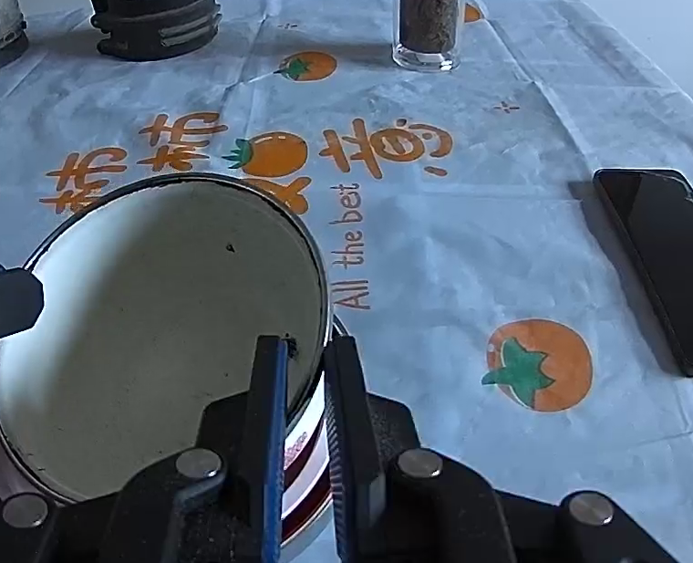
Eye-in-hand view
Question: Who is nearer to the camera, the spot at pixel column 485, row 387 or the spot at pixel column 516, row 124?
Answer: the spot at pixel column 485, row 387

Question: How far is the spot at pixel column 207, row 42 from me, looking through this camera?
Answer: 524 mm

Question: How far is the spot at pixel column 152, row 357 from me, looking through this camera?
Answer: 177 mm

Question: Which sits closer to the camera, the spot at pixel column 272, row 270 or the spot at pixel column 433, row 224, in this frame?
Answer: the spot at pixel column 272, row 270

